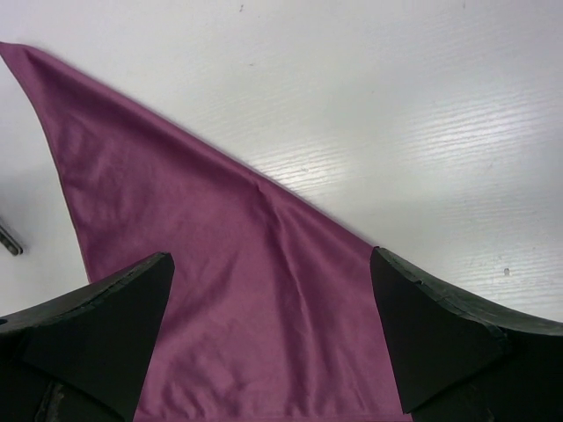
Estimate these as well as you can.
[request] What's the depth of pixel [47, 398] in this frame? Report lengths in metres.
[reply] I'd say 0.072 m.
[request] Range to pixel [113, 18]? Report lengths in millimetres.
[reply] It's 350 mm away.
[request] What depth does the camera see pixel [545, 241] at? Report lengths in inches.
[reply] It's 10.0 in away.
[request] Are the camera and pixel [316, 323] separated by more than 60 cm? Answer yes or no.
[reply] no
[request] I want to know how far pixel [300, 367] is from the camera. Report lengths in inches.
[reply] Roughly 12.8 in from the viewpoint.
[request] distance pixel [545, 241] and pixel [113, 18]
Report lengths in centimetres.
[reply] roughly 43.7 cm
